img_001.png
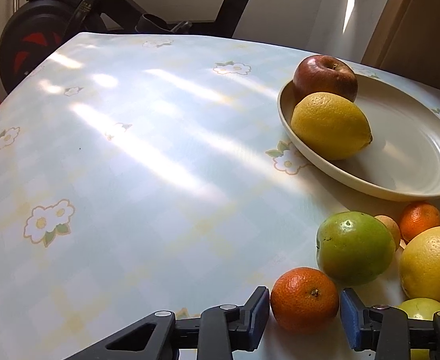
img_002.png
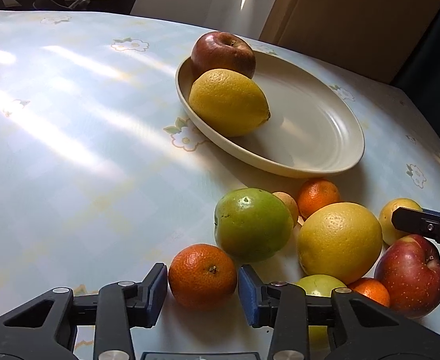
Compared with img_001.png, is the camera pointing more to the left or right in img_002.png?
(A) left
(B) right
B
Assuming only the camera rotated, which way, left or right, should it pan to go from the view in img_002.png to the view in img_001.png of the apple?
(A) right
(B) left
B
